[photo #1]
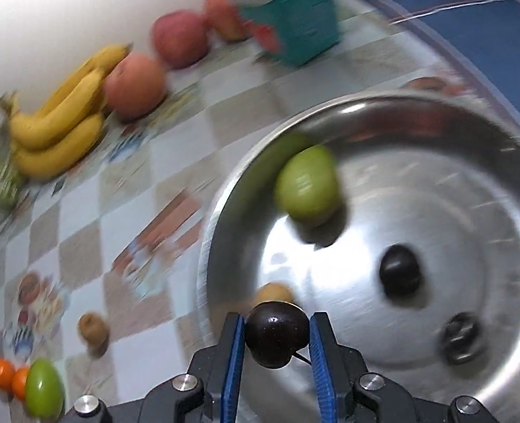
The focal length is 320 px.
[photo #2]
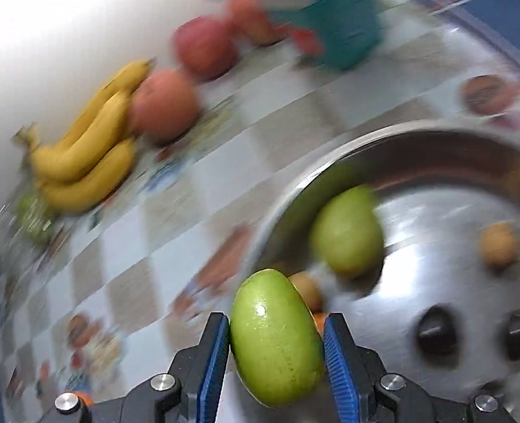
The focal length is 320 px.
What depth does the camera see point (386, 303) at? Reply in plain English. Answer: Point (386, 303) is at a depth of 0.170 meters.
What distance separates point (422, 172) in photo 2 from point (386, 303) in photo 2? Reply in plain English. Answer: Between point (422, 172) in photo 2 and point (386, 303) in photo 2, the distance is 0.083 meters.
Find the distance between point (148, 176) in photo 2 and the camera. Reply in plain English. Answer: The estimated depth of point (148, 176) in photo 2 from the camera is 0.321 meters.
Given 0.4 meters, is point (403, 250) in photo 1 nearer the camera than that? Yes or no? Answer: yes
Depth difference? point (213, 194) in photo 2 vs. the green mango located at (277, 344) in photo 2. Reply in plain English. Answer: Taking the green mango located at (277, 344) in photo 2 as the reference, point (213, 194) in photo 2 is farther away by 0.158 meters.
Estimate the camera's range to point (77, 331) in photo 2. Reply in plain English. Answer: Relative to the camera, point (77, 331) in photo 2 sits at a depth of 0.292 meters.
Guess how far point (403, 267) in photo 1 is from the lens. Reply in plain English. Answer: Point (403, 267) in photo 1 is at a depth of 0.152 meters.
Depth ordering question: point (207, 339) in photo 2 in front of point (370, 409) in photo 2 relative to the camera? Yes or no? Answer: no
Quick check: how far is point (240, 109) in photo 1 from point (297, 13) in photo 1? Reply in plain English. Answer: Measured point to point, point (240, 109) in photo 1 and point (297, 13) in photo 1 are 0.101 meters apart.
